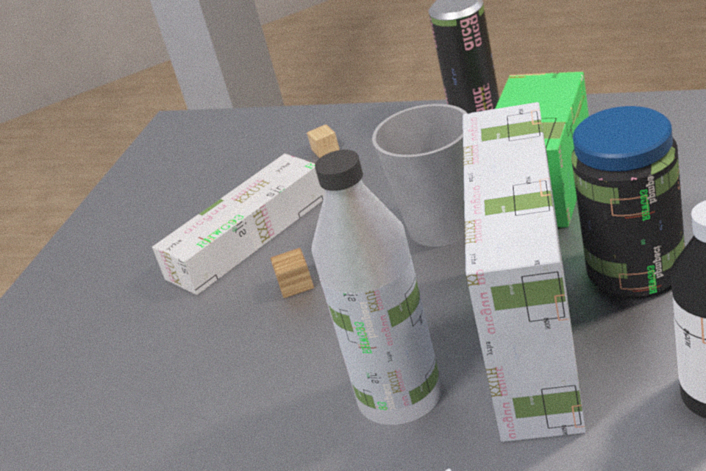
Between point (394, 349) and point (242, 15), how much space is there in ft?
4.989

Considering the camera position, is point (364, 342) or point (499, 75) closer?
point (364, 342)

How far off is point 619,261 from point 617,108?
0.117m

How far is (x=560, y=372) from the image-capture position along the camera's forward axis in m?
0.756

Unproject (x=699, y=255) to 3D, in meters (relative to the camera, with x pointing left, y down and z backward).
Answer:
(-0.218, 0.012, -0.712)

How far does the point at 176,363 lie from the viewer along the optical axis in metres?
0.952

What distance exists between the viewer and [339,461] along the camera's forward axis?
0.817 meters

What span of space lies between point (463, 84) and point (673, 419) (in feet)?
1.470

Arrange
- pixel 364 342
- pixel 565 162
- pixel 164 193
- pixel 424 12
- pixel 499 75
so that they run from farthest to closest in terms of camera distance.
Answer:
pixel 424 12, pixel 499 75, pixel 164 193, pixel 565 162, pixel 364 342

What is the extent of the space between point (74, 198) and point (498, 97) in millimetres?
2132

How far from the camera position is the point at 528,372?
29.82 inches

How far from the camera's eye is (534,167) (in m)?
0.795

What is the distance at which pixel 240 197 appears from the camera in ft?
3.521

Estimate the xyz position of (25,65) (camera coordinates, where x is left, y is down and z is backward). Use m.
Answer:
(1.020, -0.530, -3.530)

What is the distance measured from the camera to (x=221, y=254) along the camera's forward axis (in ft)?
3.394

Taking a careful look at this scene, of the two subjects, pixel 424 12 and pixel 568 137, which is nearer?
pixel 568 137

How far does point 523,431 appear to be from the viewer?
31.07 inches
